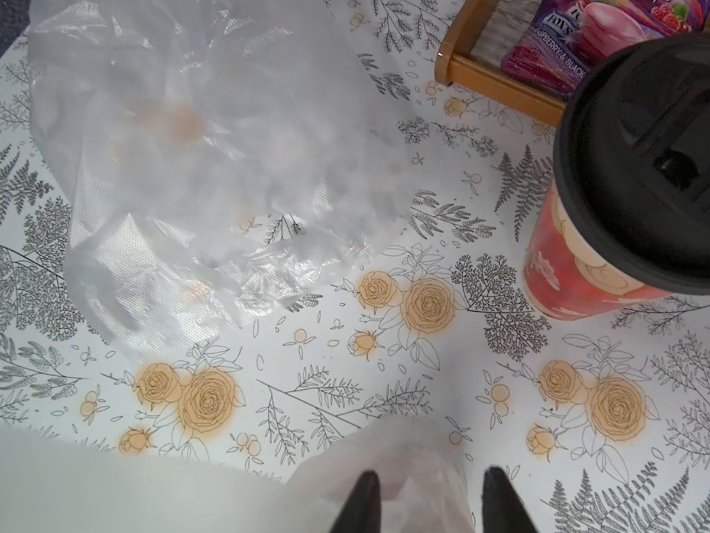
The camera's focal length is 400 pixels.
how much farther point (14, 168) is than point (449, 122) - 7.8 cm
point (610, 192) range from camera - 11.5 cm
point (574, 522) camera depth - 23.7 cm
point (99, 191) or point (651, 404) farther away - point (99, 191)
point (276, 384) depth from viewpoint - 30.4 cm
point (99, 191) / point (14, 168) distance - 16.0 cm
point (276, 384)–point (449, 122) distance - 23.8 cm
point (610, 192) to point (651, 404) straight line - 20.8 cm
